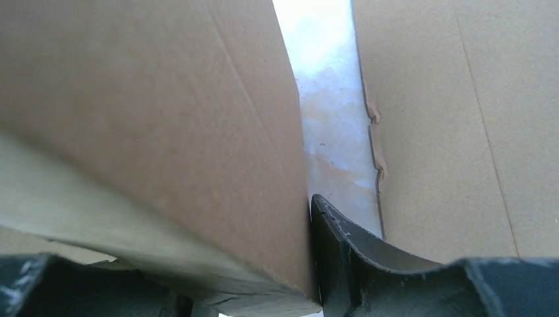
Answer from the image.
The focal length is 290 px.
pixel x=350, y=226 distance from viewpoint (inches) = 4
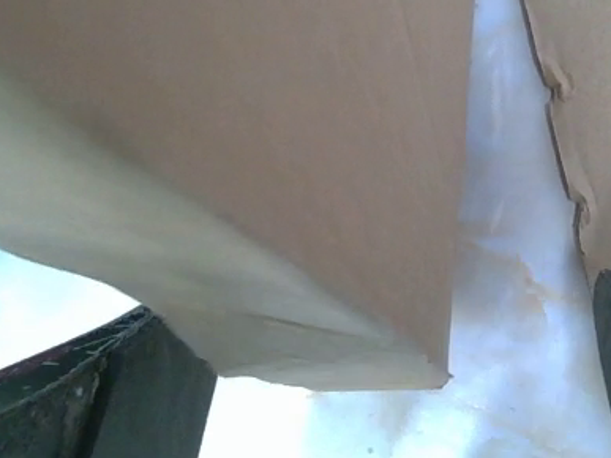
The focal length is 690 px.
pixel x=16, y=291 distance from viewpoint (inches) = 9
